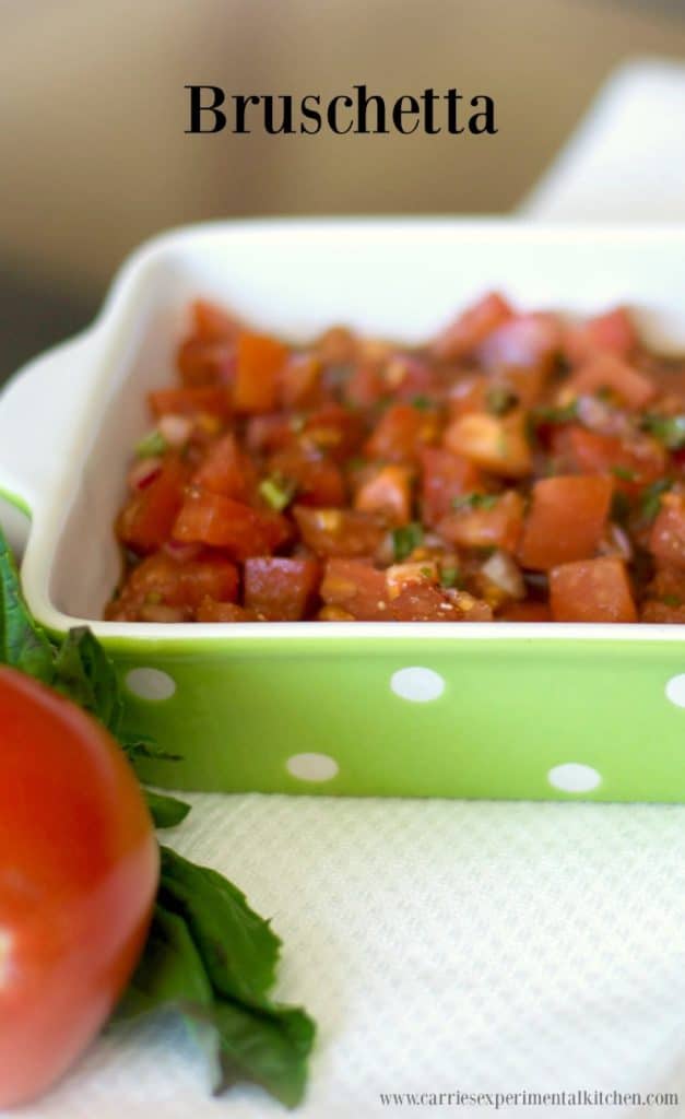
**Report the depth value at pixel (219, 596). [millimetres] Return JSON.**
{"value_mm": 377}

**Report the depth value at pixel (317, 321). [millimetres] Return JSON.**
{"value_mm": 470}

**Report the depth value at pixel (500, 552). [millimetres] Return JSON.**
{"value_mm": 388}

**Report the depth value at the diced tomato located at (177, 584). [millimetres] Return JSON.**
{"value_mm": 377}

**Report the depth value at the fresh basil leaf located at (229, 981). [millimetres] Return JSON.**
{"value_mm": 317}

